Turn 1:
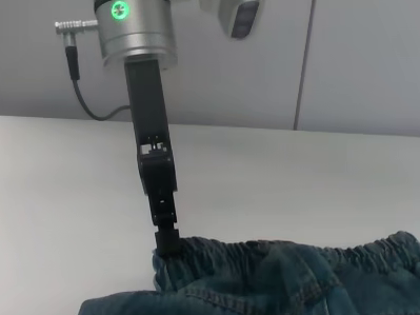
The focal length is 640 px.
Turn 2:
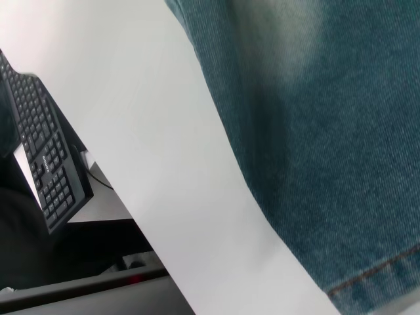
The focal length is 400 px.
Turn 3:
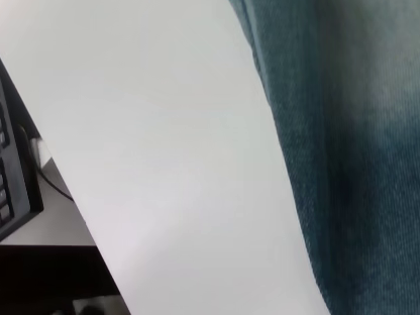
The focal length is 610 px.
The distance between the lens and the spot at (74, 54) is 14 inches.
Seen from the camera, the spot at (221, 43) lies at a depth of 11 inches.
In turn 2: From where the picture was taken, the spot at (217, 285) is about 10 inches away.
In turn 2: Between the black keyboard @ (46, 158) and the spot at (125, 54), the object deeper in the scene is the black keyboard @ (46, 158).
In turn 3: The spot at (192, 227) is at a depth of 11 inches.
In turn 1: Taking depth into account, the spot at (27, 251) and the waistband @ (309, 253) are 9 inches apart.
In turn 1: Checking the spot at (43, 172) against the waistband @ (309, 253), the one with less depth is the waistband @ (309, 253).
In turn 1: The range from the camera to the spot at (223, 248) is 20 inches.
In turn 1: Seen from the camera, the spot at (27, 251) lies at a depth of 20 inches.
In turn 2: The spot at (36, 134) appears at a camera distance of 30 inches.
